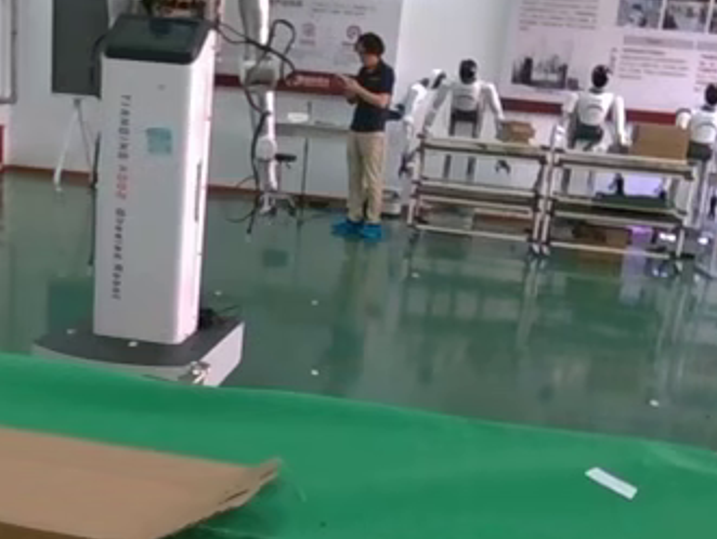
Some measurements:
Prompt: How big is the depth gap between the spot at pixel x=514, y=226 and the spot at pixel x=466, y=351?
Response: 2.46 m

Prompt: Between the spot at pixel x=319, y=154 and the spot at pixel x=146, y=74, what's closest to the camera?
Response: the spot at pixel x=146, y=74

Prompt: The spot at pixel x=570, y=117 is how far from the camera?
Response: 6.13 m

